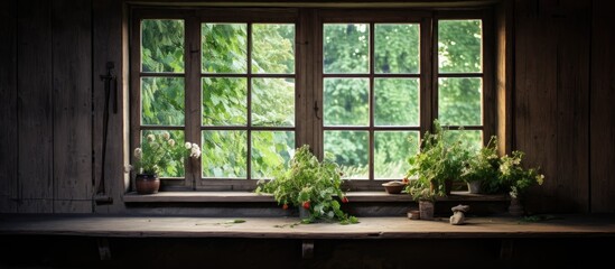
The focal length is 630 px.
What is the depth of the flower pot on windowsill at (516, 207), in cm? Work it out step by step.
Edges: (515, 196), (515, 216)
True size ≈ 14.3 cm
Apparent size = 216 - 196 = 20 px
Depth = focal length × true size / apparent size = 630 × 14.3 / 20 = 450.4 cm
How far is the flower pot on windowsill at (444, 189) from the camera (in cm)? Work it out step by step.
Edges: (429, 186), (452, 186)
True size ≈ 16.8 cm
Apparent size = 452 - 429 = 23 px
Depth = focal length × true size / apparent size = 630 × 16.8 / 23 = 460.2 cm
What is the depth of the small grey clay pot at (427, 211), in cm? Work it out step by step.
Edges: (426, 200), (426, 220)
True size ≈ 14.1 cm
Apparent size = 220 - 200 = 20 px
Depth = focal length × true size / apparent size = 630 × 14.1 / 20 = 444.1 cm
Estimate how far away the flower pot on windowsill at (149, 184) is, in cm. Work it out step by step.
Edges: (134, 184), (160, 184)
True size ≈ 18.8 cm
Apparent size = 160 - 134 = 26 px
Depth = focal length × true size / apparent size = 630 × 18.8 / 26 = 455.5 cm
